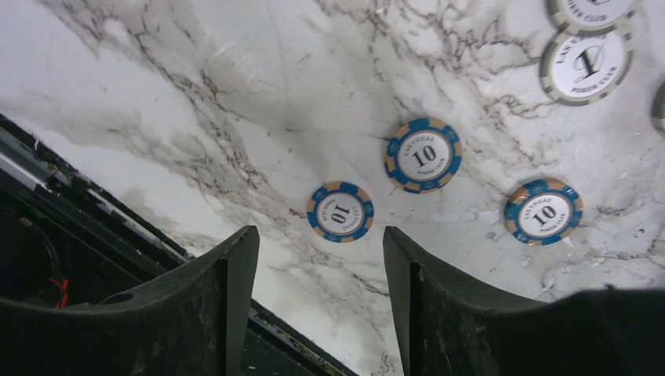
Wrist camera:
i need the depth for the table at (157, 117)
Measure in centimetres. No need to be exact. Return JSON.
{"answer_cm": 19}
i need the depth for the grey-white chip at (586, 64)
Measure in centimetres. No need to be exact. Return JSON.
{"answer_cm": 16}
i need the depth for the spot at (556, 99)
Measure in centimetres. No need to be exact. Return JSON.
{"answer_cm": 17}
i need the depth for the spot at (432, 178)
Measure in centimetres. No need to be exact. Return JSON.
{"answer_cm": 19}
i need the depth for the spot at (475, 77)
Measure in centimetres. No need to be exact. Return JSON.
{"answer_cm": 17}
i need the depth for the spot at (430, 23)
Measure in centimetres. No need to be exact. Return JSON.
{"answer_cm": 16}
